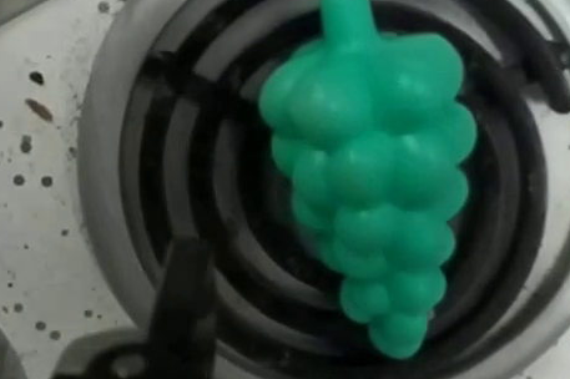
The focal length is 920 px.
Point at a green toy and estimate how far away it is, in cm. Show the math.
Location: (376, 134)
Edges: (292, 188), (475, 141)
Span in pixels = sqrt((475 - 292)^2 + (188 - 141)^2) = 189 px
Actual span: about 3.9 cm
Depth = focal length * actual span / span in pixels = 920 * 3.9 / 189 = 19.0 cm
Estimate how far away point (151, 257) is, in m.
0.23
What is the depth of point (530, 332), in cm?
23.2
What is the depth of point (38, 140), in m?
0.24
